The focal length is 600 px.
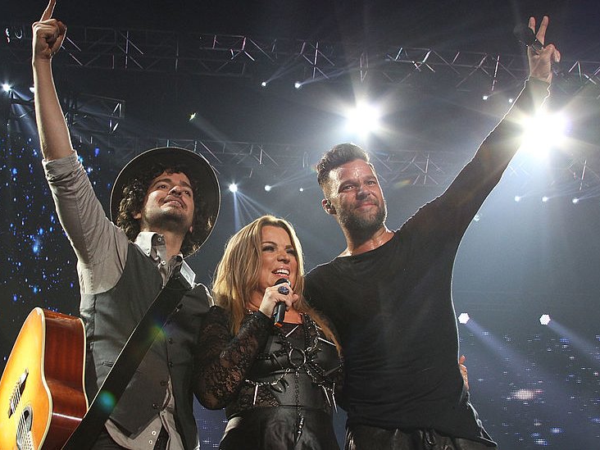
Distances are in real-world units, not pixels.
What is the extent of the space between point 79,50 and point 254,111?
246 cm

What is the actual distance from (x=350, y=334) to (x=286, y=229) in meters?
0.70

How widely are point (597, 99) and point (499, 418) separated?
4706 millimetres

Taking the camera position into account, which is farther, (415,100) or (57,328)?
(415,100)

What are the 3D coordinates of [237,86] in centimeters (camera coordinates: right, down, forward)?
(-81, -179, 774)

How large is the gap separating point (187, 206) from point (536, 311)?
30.5ft

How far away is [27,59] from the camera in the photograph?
684 cm

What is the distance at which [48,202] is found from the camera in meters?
8.02

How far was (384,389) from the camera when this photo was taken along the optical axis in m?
2.18

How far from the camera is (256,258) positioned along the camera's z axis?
2.74m

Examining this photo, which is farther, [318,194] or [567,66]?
[318,194]

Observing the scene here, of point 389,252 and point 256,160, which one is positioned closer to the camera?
point 389,252

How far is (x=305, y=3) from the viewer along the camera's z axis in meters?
6.32

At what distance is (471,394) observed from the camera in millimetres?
9486

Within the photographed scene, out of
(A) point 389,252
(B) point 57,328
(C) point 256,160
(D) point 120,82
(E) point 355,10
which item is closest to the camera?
(B) point 57,328

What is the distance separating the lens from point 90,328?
2.03 m

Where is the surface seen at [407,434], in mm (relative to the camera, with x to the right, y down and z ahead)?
(371, 725, 2100)

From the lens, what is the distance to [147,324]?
77.5 inches

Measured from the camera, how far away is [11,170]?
7362 mm

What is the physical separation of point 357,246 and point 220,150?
6864 millimetres

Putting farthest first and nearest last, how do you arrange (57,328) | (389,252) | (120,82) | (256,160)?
1. (256,160)
2. (120,82)
3. (389,252)
4. (57,328)

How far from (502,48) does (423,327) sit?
18.9ft

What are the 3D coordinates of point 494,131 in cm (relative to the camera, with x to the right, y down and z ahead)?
(80, -38, 252)
